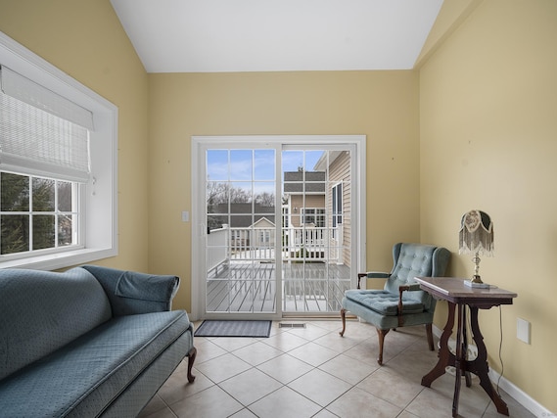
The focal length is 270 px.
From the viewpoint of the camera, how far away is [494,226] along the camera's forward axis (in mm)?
2071

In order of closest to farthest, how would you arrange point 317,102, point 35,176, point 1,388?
point 1,388 < point 35,176 < point 317,102

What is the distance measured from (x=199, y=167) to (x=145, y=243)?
109 cm

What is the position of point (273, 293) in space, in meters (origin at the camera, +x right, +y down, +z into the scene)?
(-0.06, 1.09, 3.56)

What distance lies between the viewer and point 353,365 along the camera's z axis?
2.28 meters

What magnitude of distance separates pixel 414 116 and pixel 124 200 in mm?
3344

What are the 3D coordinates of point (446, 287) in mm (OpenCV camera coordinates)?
(1157, 538, 1877)

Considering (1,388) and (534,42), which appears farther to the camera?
(534,42)

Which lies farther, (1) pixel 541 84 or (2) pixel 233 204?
(2) pixel 233 204

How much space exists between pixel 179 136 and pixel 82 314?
7.10 ft

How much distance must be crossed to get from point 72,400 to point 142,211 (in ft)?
7.60

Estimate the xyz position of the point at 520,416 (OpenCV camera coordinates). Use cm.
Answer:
(151, 130, 171)

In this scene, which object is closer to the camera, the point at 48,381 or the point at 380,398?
the point at 48,381

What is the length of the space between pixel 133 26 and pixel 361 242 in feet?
11.0

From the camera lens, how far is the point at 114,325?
1.83 m

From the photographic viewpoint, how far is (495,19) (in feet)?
6.74

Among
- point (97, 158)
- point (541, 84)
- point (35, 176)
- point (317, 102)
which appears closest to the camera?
point (541, 84)

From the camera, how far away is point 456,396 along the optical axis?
5.66ft

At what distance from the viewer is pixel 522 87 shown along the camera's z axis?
72.2 inches

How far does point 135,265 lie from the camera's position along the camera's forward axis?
9.85 ft

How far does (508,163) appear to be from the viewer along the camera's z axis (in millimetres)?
1959

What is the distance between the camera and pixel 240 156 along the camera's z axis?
3356mm

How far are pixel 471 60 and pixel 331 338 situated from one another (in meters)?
2.85
